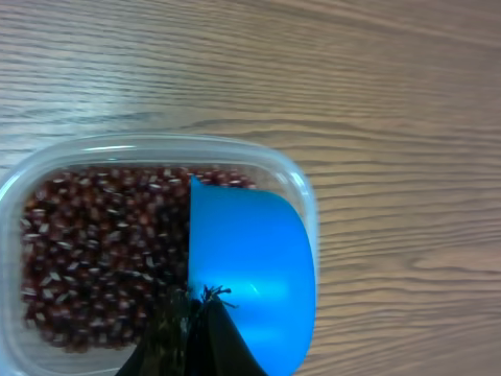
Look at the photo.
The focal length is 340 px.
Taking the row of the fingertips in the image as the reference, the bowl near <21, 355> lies below it.
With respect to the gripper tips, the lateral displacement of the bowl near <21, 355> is 7 centimetres to the left.
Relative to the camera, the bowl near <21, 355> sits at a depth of 14 centimetres.
